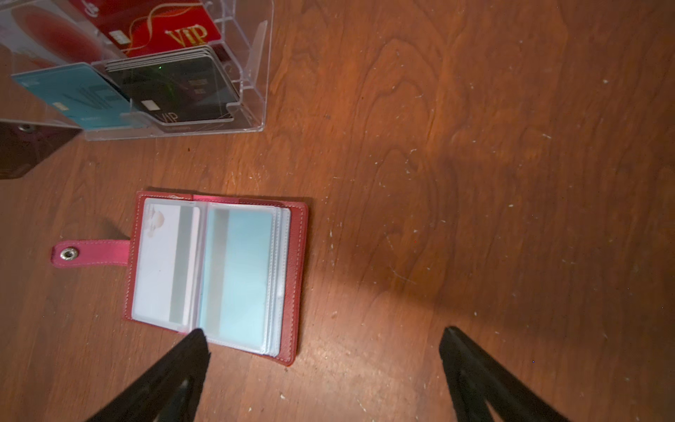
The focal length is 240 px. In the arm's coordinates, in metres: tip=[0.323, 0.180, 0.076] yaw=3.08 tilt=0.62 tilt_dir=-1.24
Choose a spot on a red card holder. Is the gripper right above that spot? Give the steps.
Red card holder: at (95, 252)
Where the gripper would land: (348, 295)
Error right in the picture ≈ -0.213 m
Error up in the picture ≈ 0.024 m
Picture right, in the arm's axes = (cos(yaw), sin(yaw)) = (cos(3.08), sin(3.08)) = (-0.998, 0.062)
Picture up, in the arm's axes = (-sin(yaw), cos(yaw)) = (-0.062, -0.998)
Move = error right · picture right + error up · picture up = -0.213 · (-0.998, 0.062) + 0.024 · (-0.062, -0.998) = (0.211, -0.037) m
New position = tip + move = (0.323, 0.180) + (0.211, -0.037) = (0.534, 0.143) m
Distance to move = √(0.211² + (-0.037)²) = 0.214 m
Lined up (within 0.02 m)? 0.214 ≥ 0.02, so no
